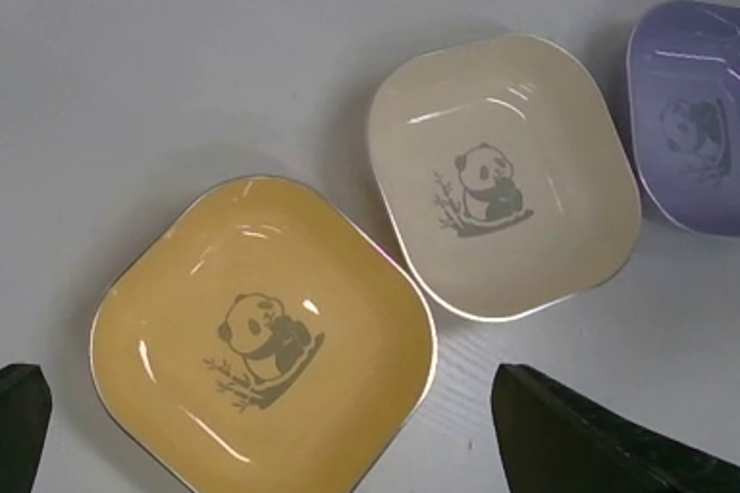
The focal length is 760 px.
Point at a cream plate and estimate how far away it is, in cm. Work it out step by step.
Pixel: (507, 185)
Edges: (456, 49), (551, 301)
Size in the image = sqrt((551 - 456)**2 + (301 - 49)**2) = 269 px
True size ~ 14.4 cm
Distance from the camera = focal length * true size / size in the image = 760 * 14.4 / 269 = 40.7 cm
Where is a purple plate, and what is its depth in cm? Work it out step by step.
Pixel: (729, 89)
Edges: (727, 6), (739, 236)
Size in the image = sqrt((739 - 727)**2 + (236 - 6)**2) = 230 px
True size ~ 13.7 cm
Distance from the camera = focal length * true size / size in the image = 760 * 13.7 / 230 = 45.3 cm
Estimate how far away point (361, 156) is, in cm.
40.1
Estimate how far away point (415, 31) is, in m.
0.42
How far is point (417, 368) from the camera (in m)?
0.36
